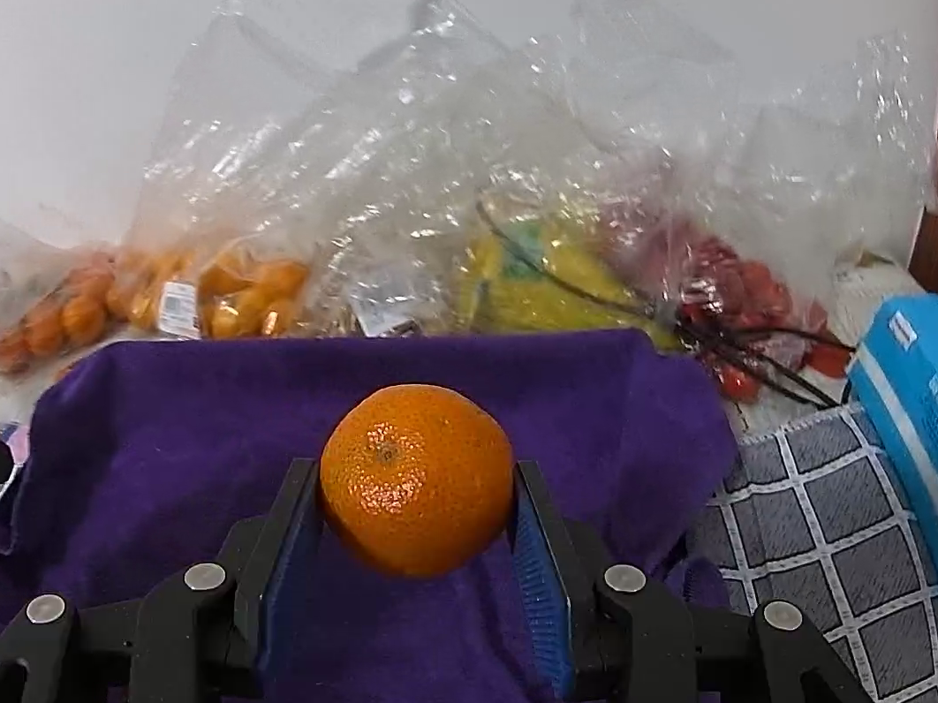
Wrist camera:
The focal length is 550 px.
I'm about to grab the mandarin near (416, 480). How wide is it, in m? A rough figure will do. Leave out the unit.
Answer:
0.04
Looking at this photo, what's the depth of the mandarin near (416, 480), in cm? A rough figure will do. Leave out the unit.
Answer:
10
